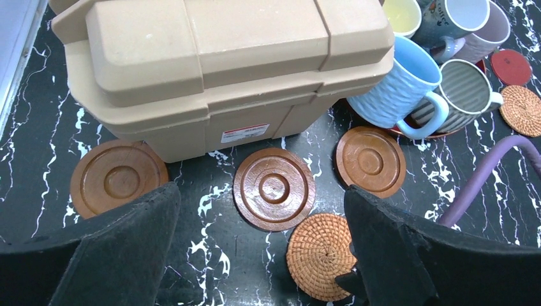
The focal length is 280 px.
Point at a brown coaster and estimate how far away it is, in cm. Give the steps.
Pixel: (273, 184)
Edge pixels: (274, 148), (274, 230)
Size in pixels = 230 - 148 = 82 px
Real size ≈ 10.8 cm
Depth = focal length × real size / size in pixels = 280 × 10.8 / 82 = 36.9 cm
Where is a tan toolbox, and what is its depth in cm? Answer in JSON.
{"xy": [201, 76], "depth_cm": 17.2}
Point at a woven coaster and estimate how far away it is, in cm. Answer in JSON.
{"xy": [320, 258], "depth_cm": 35.0}
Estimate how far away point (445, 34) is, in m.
0.365
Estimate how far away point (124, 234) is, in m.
0.091
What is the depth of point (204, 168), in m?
0.361
